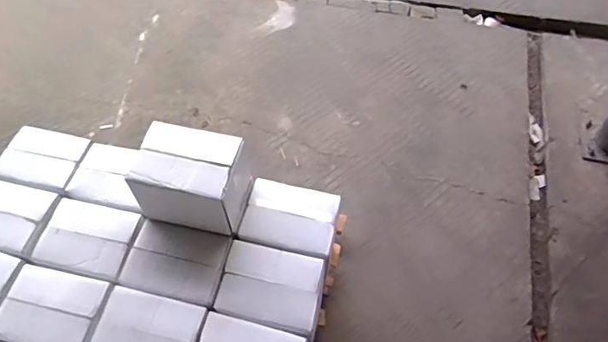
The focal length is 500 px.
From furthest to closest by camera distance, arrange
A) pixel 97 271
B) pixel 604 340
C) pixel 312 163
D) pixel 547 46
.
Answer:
pixel 547 46 → pixel 312 163 → pixel 604 340 → pixel 97 271

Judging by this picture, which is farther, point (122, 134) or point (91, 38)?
point (91, 38)

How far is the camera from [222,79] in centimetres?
208.1

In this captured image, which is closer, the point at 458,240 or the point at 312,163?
the point at 458,240

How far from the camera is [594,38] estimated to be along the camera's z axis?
2346 mm

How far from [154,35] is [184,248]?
140.2cm

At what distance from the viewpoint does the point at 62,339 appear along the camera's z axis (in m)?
1.058

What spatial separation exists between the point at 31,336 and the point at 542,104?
6.569ft

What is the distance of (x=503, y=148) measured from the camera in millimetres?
1862

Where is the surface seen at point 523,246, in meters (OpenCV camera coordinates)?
(0.740, 0.254, 1.715)

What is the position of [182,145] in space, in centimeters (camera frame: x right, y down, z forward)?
(-27.3, -5.7, 110.4)

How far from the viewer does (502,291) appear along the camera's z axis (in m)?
1.623

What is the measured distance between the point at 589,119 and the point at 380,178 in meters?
0.864

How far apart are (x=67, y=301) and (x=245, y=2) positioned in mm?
1740

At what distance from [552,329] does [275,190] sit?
101.8cm

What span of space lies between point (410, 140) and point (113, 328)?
125.5cm

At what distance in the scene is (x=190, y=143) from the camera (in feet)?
3.639

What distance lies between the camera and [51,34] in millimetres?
2276

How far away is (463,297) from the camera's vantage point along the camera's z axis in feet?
5.174

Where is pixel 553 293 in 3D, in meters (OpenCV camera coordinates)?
(0.806, 0.395, 1.646)

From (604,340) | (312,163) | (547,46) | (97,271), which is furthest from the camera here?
(547,46)

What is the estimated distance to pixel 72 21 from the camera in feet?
7.666

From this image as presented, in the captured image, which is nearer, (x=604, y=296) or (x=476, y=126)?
(x=604, y=296)
